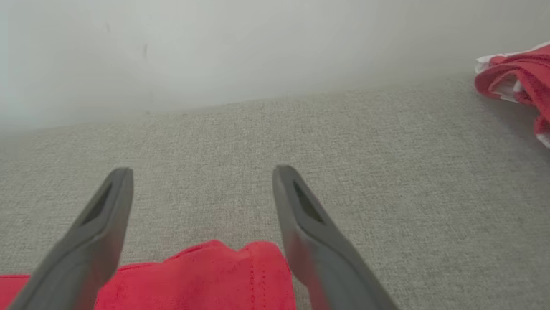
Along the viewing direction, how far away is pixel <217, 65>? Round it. 0.42 meters
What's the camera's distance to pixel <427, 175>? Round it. 0.22 meters
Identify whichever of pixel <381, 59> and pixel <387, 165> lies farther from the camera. pixel <381, 59>
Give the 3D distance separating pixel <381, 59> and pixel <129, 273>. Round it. 0.37 meters
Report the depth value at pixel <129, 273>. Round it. 0.17 meters
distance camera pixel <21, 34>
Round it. 0.38 meters
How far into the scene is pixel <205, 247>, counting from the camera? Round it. 0.17 meters
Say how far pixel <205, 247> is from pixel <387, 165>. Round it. 0.12 meters
